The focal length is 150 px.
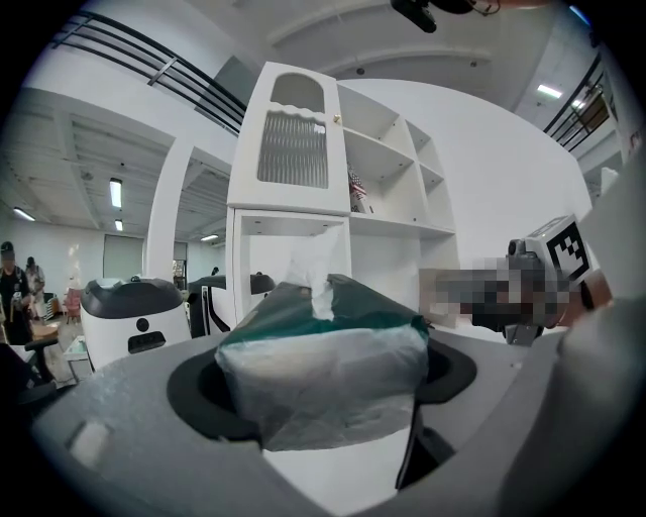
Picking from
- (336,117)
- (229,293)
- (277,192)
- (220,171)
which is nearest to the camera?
(229,293)

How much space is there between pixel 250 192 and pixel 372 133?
84.9 centimetres

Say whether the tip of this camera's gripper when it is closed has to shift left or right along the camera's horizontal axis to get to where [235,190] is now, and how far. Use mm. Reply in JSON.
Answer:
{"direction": "left", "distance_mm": 199}

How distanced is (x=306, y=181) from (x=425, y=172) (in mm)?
673

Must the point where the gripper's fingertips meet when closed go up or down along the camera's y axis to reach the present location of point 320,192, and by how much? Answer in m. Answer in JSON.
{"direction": "up", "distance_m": 0.212}

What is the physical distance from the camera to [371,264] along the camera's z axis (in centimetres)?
99.6

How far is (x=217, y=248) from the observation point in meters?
4.902

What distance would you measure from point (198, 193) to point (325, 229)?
118.94 inches

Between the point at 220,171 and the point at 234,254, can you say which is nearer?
the point at 234,254

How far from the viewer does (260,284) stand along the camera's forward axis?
0.974 meters

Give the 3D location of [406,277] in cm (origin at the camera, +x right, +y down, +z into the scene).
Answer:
(54.5, 14.0, 94.1)

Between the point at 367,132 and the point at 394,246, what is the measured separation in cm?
74.9

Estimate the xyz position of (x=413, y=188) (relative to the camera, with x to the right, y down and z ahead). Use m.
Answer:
(0.402, -0.309, 0.600)

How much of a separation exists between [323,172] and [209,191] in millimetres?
2894

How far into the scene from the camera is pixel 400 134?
613mm

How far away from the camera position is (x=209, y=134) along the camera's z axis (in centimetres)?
116.0

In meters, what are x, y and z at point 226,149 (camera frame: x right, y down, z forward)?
(-1.155, -1.258, 1.400)

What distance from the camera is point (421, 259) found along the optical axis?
0.869 meters

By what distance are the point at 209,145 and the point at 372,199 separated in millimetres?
1802

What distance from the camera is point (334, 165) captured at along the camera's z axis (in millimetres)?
384

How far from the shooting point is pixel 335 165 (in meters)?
0.384

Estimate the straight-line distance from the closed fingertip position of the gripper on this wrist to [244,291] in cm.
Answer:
29.7

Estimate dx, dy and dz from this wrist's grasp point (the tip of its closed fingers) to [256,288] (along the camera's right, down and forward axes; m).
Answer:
(-0.453, 0.158, 0.833)

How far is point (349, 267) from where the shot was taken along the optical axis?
1.304ft

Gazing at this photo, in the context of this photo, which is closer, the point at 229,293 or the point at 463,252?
the point at 229,293

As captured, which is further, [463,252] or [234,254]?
[463,252]

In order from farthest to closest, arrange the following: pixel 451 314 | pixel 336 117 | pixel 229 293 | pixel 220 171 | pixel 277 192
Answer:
pixel 220 171 > pixel 451 314 > pixel 336 117 > pixel 277 192 > pixel 229 293
